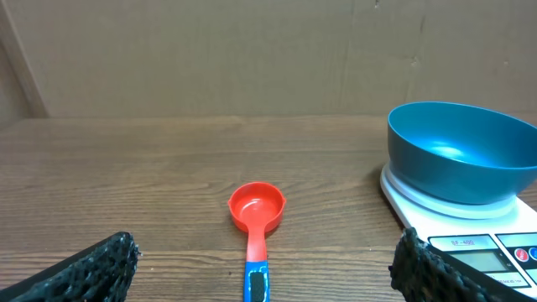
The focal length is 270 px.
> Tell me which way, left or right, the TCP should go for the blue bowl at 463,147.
I'm going with right.
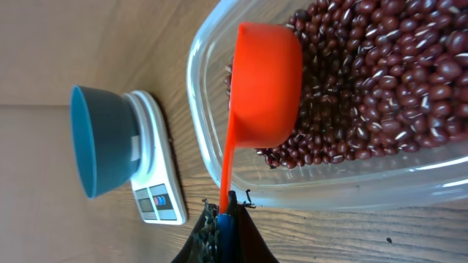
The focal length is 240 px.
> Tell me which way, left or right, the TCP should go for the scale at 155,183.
I'm going with left.
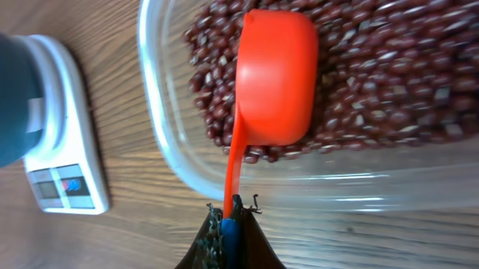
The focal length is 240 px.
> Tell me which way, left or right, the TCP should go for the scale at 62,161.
I'm going with left.
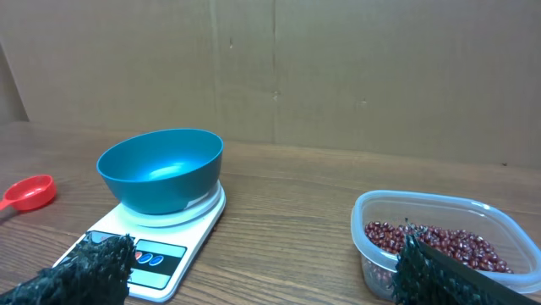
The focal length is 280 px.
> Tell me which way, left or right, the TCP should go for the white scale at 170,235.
I'm going with left.
